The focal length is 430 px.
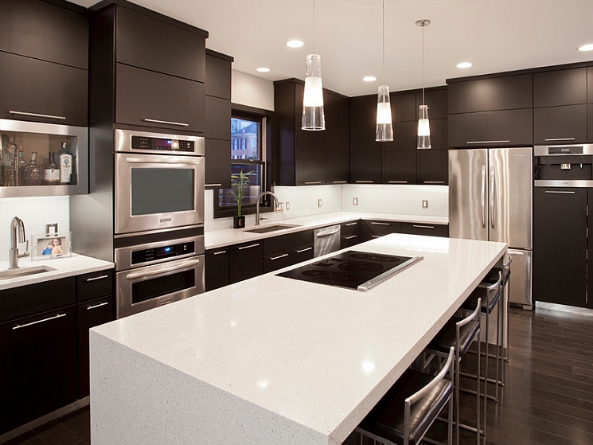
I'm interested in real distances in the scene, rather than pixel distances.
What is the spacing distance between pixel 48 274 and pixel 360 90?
432 cm

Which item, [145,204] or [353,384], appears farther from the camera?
[145,204]

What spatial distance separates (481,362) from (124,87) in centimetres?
325

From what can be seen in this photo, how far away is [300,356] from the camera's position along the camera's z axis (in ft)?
4.35

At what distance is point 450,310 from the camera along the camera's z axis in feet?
5.95

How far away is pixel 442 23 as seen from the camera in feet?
10.4

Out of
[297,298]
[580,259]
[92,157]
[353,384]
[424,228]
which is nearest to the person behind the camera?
[353,384]

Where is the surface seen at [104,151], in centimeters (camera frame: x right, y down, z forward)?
(-125, -46, 287)

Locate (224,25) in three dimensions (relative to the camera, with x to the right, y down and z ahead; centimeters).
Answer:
(-54, -148, 327)

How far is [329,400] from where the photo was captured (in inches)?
41.7

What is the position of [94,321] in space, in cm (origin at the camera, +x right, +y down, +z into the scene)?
(-126, 62, 277)

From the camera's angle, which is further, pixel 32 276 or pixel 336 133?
pixel 336 133

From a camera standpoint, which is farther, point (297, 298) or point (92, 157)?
point (92, 157)

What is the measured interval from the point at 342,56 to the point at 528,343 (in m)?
3.07

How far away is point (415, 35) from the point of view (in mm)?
3424

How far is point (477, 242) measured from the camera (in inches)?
137

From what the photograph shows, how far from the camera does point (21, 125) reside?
2.64m

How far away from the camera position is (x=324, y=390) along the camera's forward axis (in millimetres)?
1107

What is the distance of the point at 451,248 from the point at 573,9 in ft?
6.07

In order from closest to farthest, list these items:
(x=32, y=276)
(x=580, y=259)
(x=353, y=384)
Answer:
(x=353, y=384), (x=32, y=276), (x=580, y=259)

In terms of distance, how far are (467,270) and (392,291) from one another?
2.28 ft

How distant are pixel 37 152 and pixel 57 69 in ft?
1.77

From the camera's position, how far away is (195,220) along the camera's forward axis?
3.35 m
